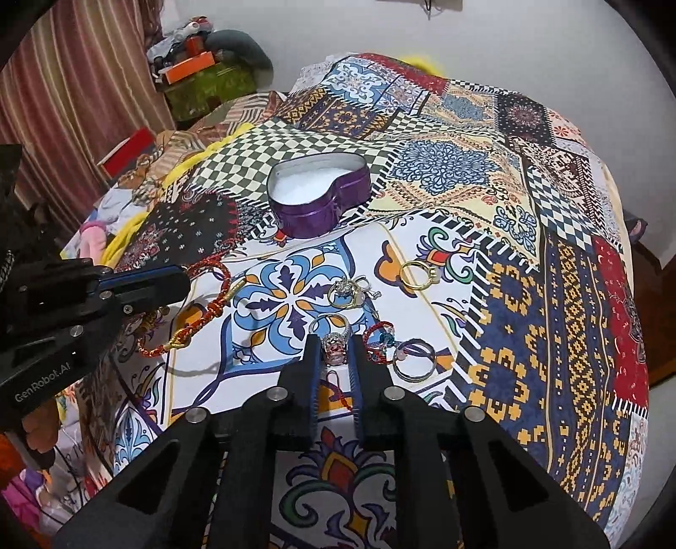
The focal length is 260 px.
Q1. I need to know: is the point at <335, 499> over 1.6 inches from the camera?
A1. yes

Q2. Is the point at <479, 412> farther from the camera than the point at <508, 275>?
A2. no

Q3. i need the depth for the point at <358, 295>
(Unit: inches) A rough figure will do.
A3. 6 inches

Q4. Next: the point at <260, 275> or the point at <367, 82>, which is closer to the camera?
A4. the point at <260, 275>

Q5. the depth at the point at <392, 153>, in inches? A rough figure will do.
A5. 11 inches

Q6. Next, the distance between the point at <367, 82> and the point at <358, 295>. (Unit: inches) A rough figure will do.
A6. 20 inches

